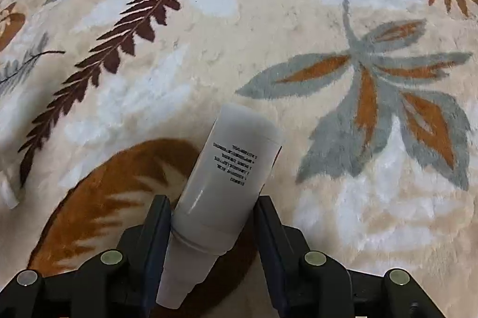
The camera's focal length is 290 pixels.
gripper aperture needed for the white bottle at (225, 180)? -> Approximately 2.7 cm.
